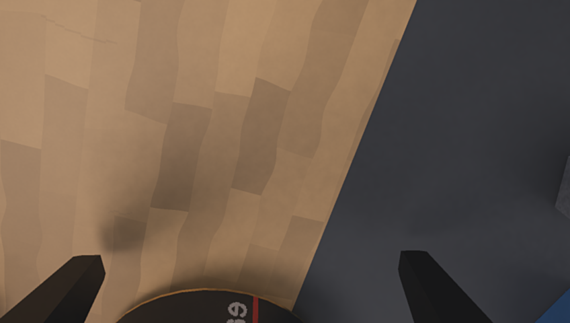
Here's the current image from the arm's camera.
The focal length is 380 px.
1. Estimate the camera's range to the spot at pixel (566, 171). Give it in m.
0.120
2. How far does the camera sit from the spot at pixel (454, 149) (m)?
0.116
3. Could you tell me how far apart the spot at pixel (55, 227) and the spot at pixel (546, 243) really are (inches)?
6.4
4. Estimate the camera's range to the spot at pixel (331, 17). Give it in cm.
9.7
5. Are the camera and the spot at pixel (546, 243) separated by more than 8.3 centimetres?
Yes.
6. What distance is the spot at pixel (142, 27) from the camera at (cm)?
9.6
